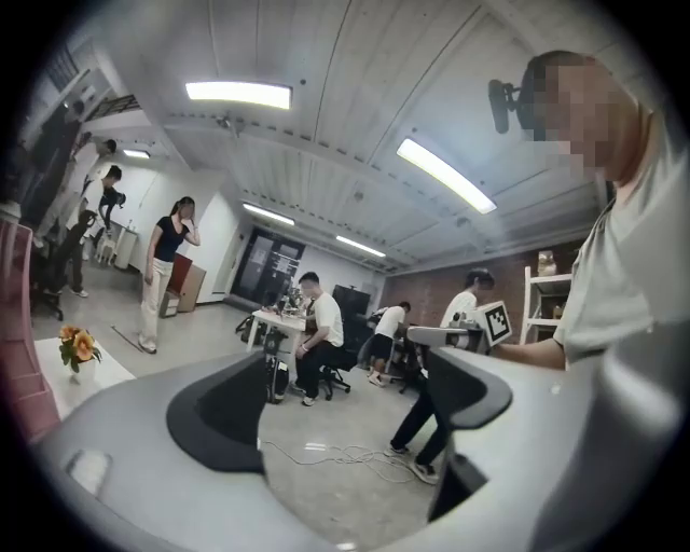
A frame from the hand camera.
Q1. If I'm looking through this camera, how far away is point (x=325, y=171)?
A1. 217.2cm

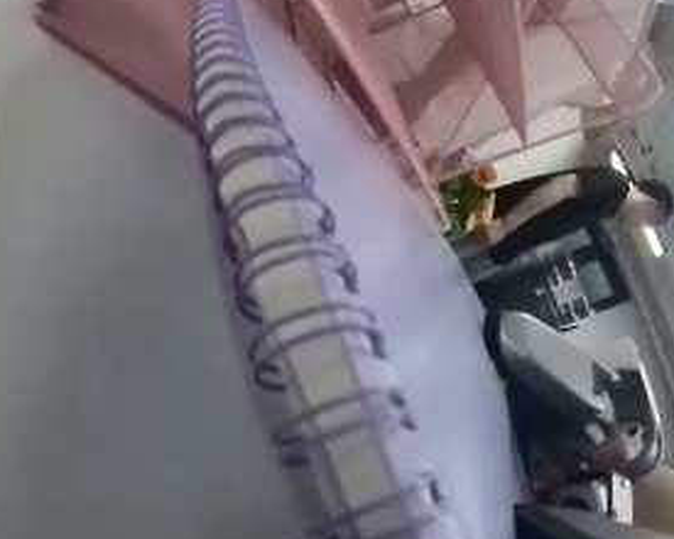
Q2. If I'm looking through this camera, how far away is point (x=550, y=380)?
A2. 13.2cm

